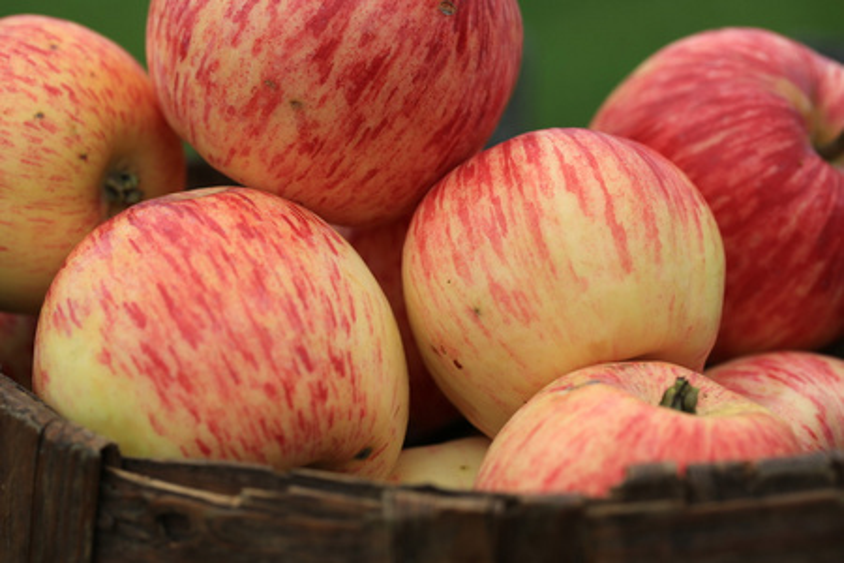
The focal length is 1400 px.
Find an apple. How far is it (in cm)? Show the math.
Location: (226, 336)
Opposite edges: (45, 299), (406, 378)
Span in the image = √((406 − 45)² + (378 − 299)²) = 370 px
True span ≈ 7.5 cm
Distance from the camera = focal length × true span ÷ span in the image = 1400 × 7.5 ÷ 370 = 28.4 cm
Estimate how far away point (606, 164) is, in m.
0.30
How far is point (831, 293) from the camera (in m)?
0.36
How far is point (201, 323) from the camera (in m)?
0.28
